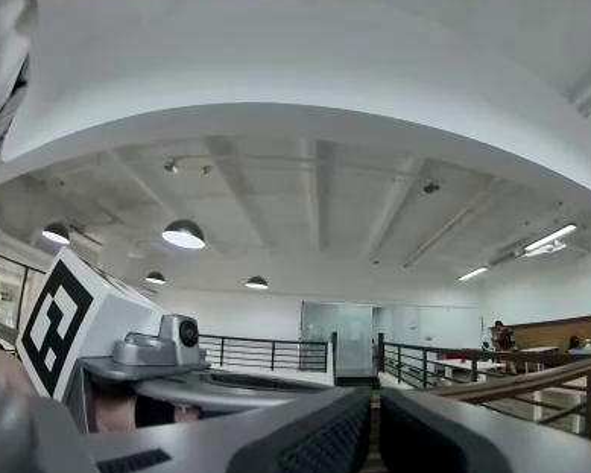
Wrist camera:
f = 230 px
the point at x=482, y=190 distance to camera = 2.92 m
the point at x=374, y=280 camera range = 6.31 m
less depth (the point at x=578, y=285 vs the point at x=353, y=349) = the point at x=578, y=285
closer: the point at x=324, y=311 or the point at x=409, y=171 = the point at x=409, y=171
